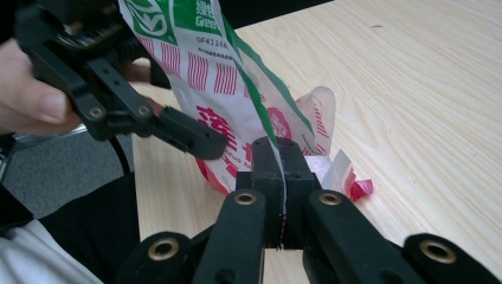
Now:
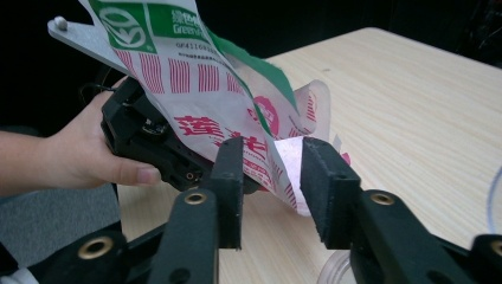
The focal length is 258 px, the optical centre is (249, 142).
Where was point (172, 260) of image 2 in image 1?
on the gripper
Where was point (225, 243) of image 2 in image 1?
on the gripper
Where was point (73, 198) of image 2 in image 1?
[99, 144]
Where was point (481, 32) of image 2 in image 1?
out of view
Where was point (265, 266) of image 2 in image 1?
[289, 258]
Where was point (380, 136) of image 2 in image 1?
[439, 115]
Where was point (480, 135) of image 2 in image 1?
out of view
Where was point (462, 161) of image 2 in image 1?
out of view
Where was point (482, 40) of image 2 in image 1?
out of view
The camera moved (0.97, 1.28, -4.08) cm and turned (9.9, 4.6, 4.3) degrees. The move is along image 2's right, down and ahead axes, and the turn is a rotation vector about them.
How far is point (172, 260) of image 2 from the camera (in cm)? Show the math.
Match in image 1: it moves with the camera, so can't triangulate
Depth by eye ~ 5.1 cm
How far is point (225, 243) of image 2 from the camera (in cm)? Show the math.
Match in image 1: it moves with the camera, so can't triangulate
Depth by eye ~ 7.7 cm
